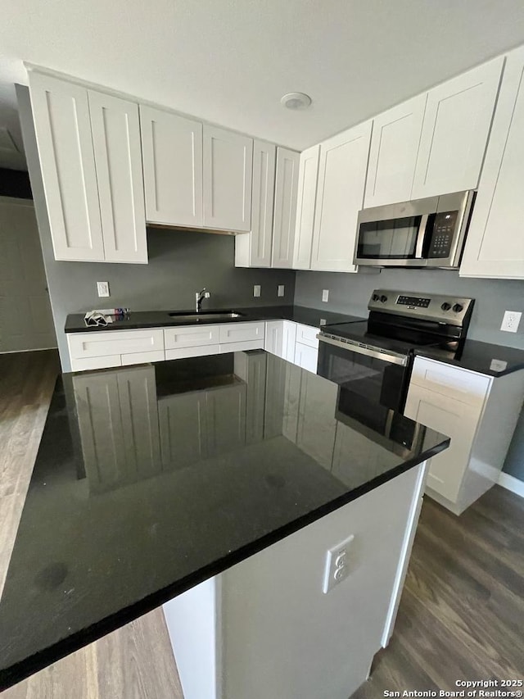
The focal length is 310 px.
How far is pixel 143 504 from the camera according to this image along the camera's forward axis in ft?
1.99

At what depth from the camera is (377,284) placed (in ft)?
8.90

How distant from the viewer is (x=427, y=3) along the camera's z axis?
1.28 m

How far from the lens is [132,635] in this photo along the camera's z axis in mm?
1242

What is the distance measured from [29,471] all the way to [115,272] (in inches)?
63.9

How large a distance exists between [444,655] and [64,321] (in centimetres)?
297

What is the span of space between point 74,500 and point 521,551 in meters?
2.19

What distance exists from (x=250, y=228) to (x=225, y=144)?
67 cm

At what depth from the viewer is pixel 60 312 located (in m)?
2.42

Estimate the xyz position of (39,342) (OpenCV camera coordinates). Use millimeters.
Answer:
(-3442, -114, 4742)

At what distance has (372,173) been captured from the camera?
2279mm

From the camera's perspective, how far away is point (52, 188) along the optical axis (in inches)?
79.3

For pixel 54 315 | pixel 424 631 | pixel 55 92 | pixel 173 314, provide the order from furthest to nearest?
pixel 173 314 > pixel 54 315 > pixel 55 92 > pixel 424 631

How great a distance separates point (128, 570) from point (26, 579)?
147mm

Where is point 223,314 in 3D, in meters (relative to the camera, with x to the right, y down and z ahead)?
(-0.39, -0.36, 3.15)

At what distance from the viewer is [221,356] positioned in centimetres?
153

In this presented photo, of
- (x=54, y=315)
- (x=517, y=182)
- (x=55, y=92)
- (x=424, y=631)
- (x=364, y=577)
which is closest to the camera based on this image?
(x=364, y=577)

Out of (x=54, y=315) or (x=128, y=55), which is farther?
(x=54, y=315)

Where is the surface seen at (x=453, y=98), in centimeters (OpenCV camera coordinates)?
(111, -145, 177)

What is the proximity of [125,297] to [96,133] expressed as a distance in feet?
3.92

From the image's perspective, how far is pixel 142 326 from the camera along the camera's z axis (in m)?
2.30

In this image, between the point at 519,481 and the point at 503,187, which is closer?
the point at 503,187

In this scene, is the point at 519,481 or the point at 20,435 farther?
the point at 20,435
